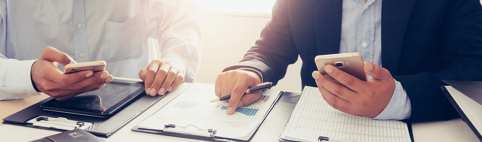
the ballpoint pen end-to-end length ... 13.6 centimeters
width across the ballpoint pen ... 0.9 centimeters
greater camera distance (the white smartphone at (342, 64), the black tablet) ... the black tablet
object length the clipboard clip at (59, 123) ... 11.5 centimeters
